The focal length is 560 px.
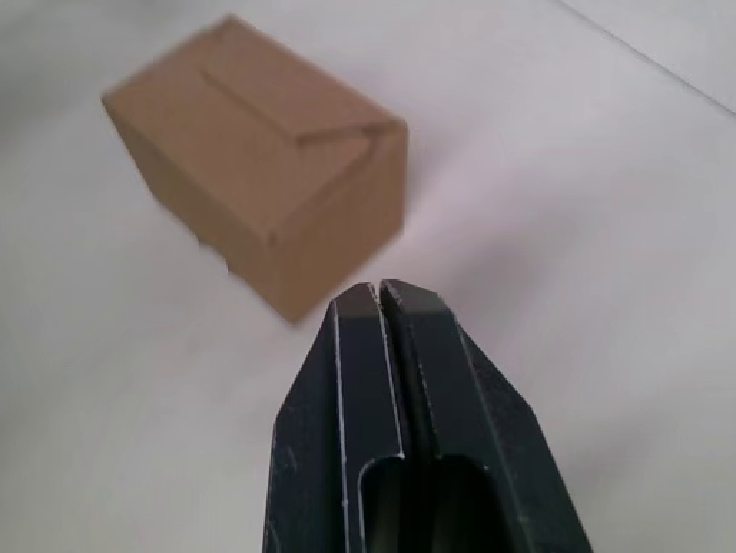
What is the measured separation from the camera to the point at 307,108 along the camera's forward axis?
0.201 meters

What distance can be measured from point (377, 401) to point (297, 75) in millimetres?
174

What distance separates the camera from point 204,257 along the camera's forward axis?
252 mm

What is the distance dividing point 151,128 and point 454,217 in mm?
129

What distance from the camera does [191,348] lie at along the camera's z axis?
0.753 ft

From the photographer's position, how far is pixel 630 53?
296 mm

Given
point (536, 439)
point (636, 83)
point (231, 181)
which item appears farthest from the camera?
point (636, 83)

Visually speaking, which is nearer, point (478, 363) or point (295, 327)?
point (478, 363)

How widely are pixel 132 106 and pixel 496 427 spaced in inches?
7.70

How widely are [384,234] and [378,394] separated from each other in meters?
0.170

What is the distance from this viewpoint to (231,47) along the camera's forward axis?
0.220m

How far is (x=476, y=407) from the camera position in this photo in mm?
64

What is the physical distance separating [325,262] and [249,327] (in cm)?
4.8

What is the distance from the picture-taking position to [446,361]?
0.227ft

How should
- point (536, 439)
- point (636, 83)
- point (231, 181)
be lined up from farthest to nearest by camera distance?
point (636, 83)
point (231, 181)
point (536, 439)

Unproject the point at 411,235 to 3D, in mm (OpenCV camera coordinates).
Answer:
(17, -18, 244)

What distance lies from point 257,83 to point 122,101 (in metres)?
0.053

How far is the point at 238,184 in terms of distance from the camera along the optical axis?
0.187 meters

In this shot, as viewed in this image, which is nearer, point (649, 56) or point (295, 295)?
point (295, 295)

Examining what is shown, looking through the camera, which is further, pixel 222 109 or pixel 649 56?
pixel 649 56

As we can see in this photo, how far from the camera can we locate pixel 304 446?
6.2cm

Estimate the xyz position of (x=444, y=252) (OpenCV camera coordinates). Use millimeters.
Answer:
(31, -10, 239)

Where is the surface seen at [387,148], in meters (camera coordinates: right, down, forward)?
(0.006, -0.045, 0.196)
